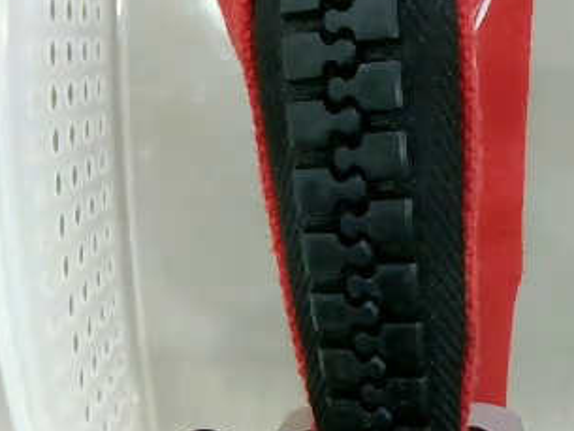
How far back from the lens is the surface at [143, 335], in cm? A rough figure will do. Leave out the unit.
25
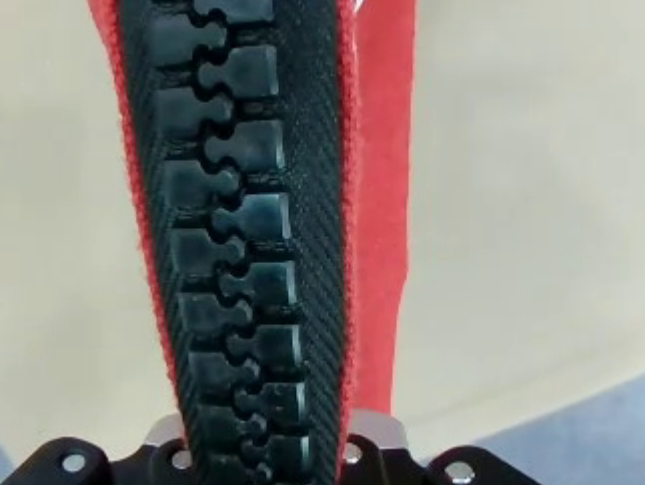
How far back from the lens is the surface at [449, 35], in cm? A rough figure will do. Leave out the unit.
36
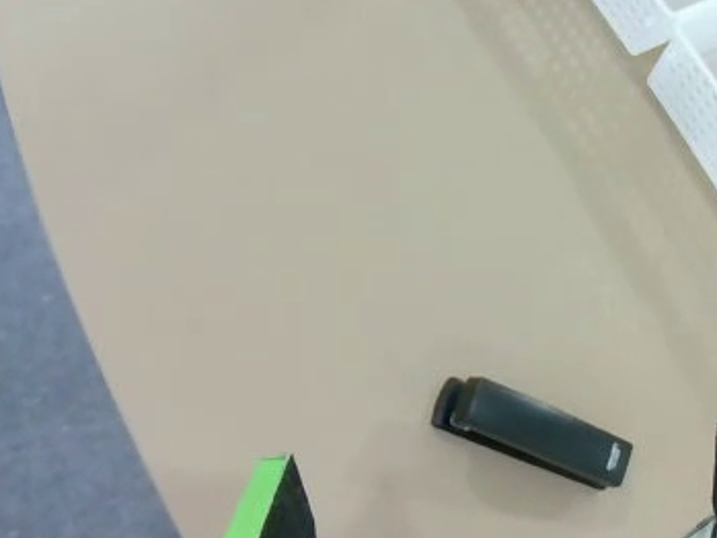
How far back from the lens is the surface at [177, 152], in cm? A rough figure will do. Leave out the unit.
48
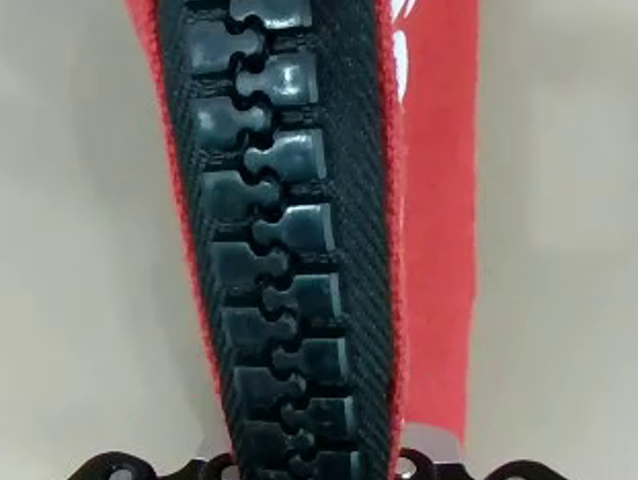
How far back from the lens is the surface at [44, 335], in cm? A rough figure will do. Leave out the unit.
22
